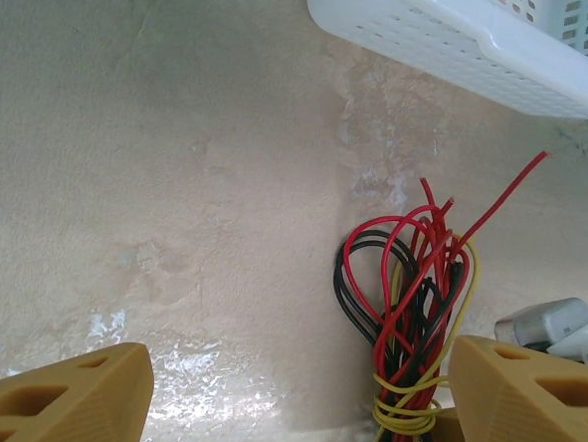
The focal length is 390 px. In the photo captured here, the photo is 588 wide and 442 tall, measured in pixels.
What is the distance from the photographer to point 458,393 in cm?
9.1

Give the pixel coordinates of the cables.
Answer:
(407, 307)

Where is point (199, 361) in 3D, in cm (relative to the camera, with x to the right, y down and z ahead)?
(-4.7, 7.0, 19.4)

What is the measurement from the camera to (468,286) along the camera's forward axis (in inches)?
10.66

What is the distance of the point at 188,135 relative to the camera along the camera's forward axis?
0.615ft

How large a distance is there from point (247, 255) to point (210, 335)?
0.044 meters

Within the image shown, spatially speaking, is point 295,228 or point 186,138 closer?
point 186,138

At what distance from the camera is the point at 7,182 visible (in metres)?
0.158

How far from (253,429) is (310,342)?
0.054 m

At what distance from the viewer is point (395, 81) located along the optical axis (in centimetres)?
23.8

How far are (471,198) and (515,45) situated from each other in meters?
0.155

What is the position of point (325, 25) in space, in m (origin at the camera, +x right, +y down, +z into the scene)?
(0.017, -0.103, 0.202)

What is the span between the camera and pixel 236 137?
0.647ft

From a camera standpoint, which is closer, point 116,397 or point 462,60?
point 116,397

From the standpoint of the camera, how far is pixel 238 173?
19.9cm

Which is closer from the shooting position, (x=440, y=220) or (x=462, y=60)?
(x=462, y=60)

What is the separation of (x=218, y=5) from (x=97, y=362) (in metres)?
0.175

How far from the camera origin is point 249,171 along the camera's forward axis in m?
0.201
